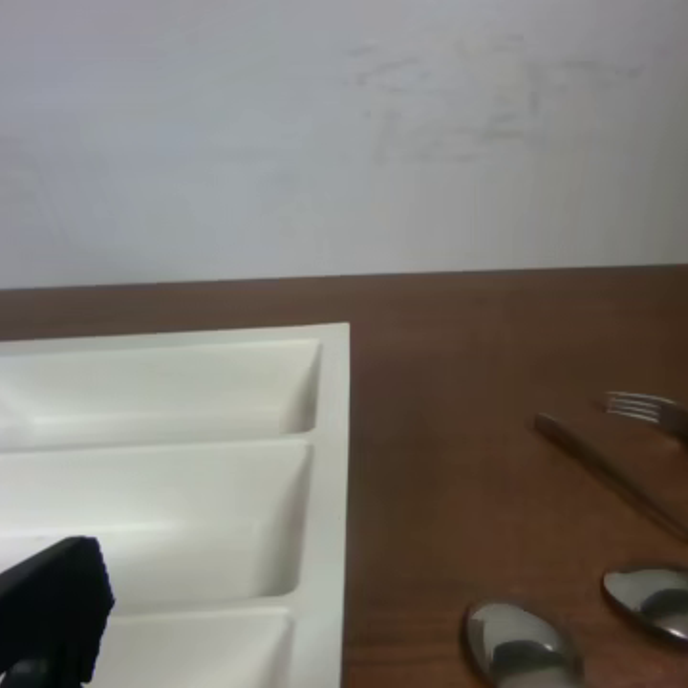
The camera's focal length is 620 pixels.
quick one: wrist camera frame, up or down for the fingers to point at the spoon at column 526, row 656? Down.
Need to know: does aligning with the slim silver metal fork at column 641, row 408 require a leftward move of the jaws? No.
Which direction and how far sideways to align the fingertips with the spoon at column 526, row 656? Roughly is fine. 6 centimetres to the right.
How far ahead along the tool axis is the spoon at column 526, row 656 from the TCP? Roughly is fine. 11 centimetres.
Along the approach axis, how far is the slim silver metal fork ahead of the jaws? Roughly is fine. 29 centimetres.
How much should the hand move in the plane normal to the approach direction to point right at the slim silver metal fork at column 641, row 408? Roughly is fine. 16 centimetres to the right, then 14 centimetres down.
